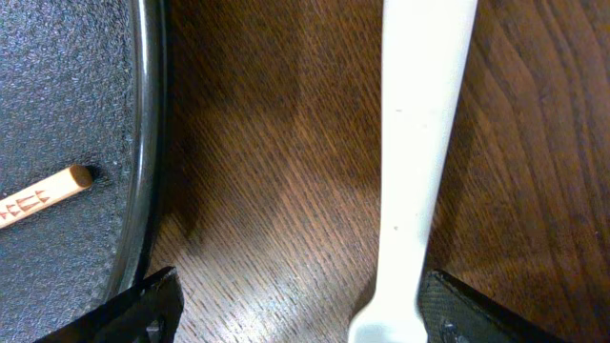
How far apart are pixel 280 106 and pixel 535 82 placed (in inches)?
2.92

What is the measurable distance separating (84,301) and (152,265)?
28mm

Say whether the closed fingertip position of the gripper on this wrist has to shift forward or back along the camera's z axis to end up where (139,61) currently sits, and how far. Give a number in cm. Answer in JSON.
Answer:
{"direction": "back", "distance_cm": 2.3}

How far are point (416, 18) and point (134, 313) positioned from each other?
98 millimetres

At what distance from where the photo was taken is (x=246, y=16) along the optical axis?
89mm

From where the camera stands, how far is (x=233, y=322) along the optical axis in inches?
4.45

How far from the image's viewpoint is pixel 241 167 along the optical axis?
0.099 metres

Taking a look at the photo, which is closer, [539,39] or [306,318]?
[539,39]

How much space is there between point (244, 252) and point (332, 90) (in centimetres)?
6.1

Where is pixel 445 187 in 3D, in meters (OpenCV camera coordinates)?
(0.045, 0.005, 0.096)

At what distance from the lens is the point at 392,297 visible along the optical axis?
10.0 cm

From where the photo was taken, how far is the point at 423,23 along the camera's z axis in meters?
0.079

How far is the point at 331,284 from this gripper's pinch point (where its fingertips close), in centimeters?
1.7

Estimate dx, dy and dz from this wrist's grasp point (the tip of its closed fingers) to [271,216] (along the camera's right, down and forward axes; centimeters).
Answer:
(-1.0, -2.0, 0.8)

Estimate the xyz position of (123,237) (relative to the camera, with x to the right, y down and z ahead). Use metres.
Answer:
(-0.054, 0.020, 0.093)

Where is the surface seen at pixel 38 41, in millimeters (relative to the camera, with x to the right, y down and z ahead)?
(-78, -39, 91)

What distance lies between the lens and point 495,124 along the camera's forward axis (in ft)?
0.300

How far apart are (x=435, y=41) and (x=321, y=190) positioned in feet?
0.172

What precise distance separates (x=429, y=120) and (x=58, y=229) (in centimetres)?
12.4

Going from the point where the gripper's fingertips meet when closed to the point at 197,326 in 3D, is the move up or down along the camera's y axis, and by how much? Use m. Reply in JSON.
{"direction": "down", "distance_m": 0.023}

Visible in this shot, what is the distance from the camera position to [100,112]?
0.095 meters

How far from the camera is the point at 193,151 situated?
0.099 metres

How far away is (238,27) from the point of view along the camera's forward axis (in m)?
0.089
